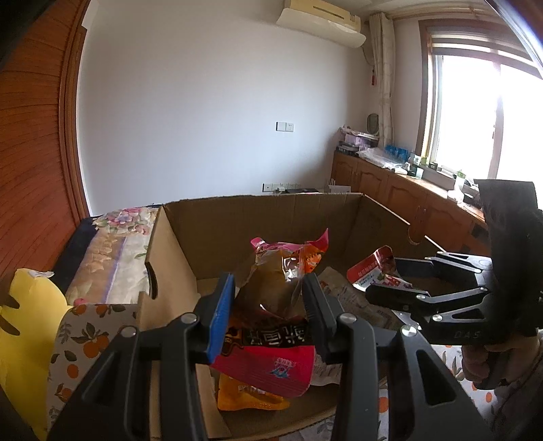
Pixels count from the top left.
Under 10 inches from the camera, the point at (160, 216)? yep
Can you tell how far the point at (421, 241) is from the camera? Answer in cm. It's roughly 21.6 centimeters from the lens.
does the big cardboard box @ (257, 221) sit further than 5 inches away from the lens yep
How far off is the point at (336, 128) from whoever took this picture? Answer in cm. About 190.9 centimeters.
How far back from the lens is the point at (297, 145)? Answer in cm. 189.1 centimeters or so.
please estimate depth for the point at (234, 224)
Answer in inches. The depth is 10.3 inches.
